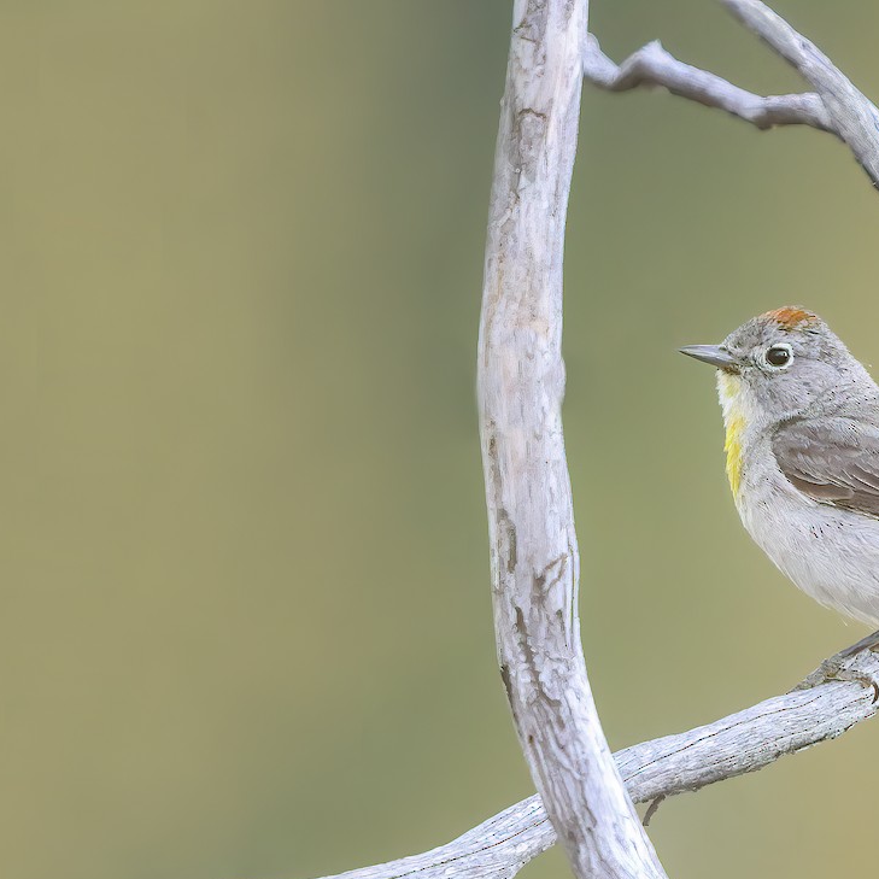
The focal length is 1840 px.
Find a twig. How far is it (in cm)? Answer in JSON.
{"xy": [699, 86], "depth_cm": 34.1}
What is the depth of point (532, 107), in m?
0.23
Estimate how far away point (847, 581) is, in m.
0.30
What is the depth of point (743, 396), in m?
0.33
